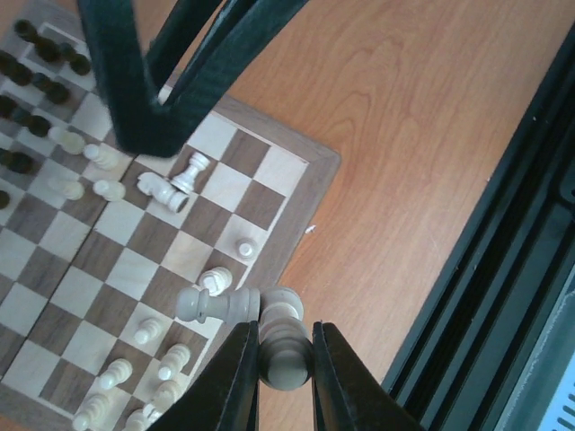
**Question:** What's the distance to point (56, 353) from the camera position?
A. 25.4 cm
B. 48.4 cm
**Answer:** A

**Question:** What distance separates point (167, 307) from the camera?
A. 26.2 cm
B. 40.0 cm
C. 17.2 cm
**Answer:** A

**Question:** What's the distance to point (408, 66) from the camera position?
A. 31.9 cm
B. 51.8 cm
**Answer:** A

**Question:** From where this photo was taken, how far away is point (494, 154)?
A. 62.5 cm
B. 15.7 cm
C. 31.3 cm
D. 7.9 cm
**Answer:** C

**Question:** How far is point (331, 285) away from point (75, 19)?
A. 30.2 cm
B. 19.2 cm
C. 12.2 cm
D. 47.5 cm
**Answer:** A

